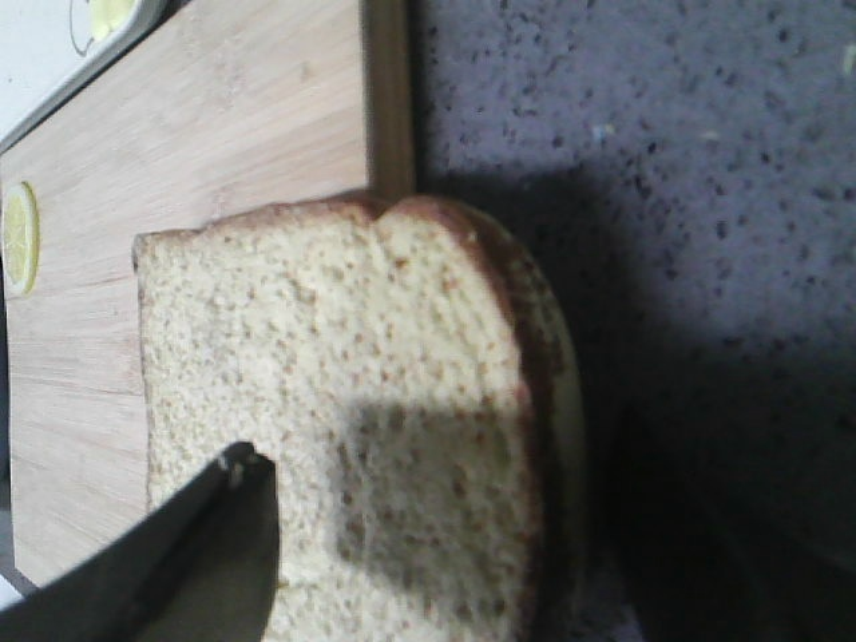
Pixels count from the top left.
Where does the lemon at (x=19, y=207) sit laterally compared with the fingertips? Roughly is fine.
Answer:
22cm left
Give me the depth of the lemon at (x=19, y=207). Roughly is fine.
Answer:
35cm
